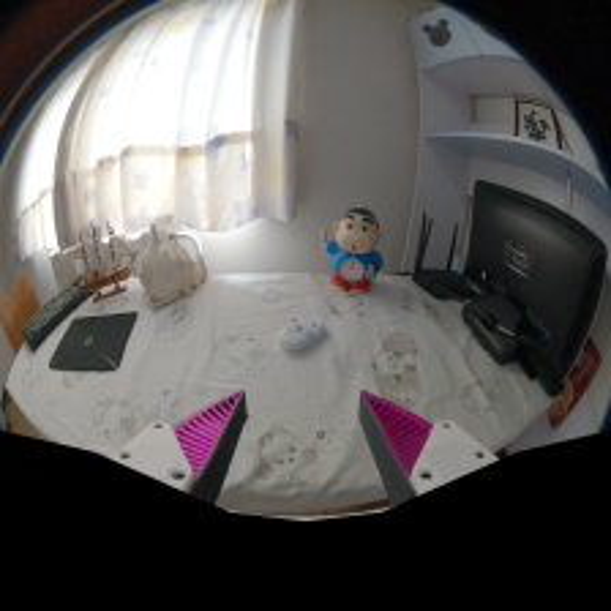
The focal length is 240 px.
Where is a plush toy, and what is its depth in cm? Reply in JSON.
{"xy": [358, 260], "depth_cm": 59.2}
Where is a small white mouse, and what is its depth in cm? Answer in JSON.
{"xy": [301, 334], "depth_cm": 44.7}
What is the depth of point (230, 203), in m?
0.675
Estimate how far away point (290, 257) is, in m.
0.945
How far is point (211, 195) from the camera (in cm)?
66.9
